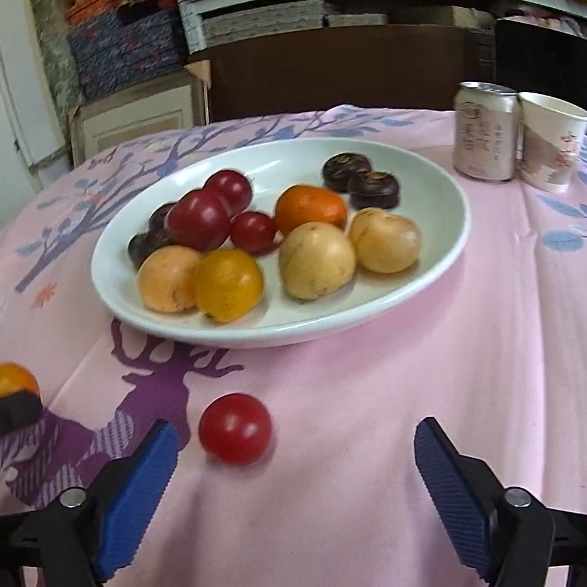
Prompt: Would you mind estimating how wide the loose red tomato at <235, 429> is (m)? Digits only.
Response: 0.030

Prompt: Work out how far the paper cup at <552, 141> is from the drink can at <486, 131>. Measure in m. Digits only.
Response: 0.064

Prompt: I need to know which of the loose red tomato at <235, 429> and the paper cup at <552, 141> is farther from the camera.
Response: paper cup

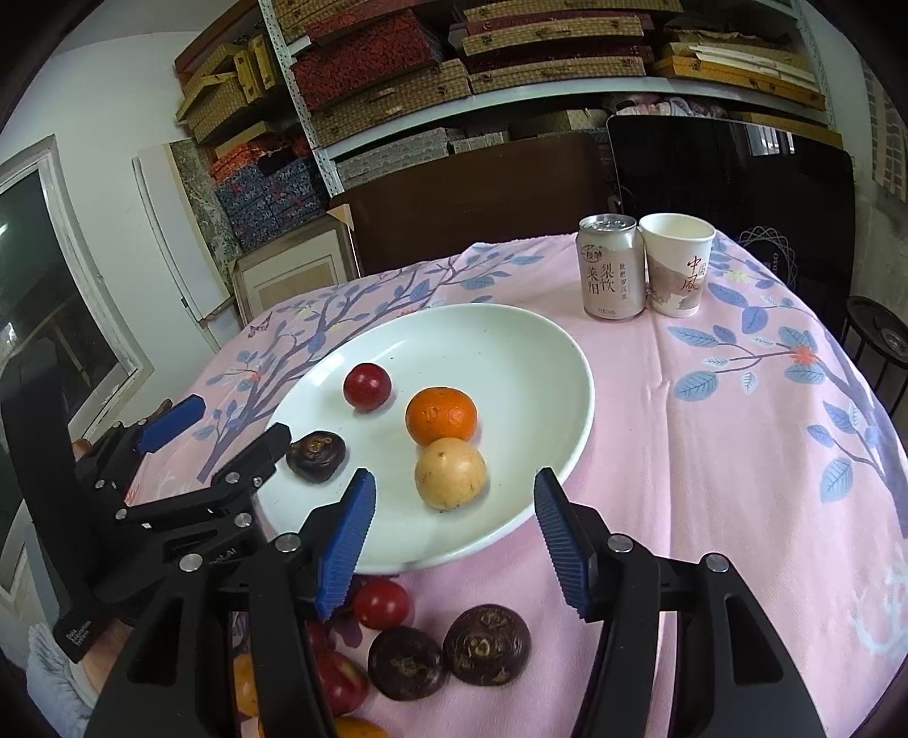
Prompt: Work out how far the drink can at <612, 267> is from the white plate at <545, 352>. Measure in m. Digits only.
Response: 0.102

